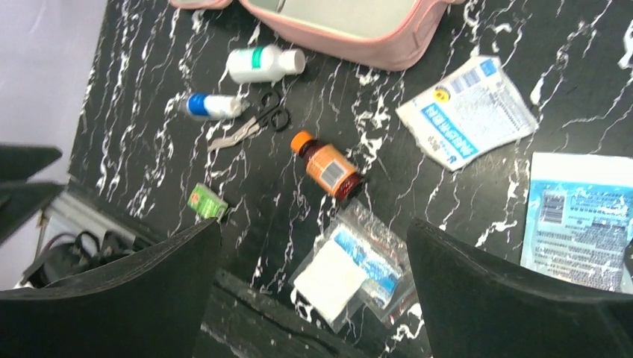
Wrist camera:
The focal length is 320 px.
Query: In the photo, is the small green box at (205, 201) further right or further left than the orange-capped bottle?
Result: left
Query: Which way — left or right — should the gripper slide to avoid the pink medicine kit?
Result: left
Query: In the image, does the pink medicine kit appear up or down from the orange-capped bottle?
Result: up
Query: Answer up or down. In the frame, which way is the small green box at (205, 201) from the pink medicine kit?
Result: down
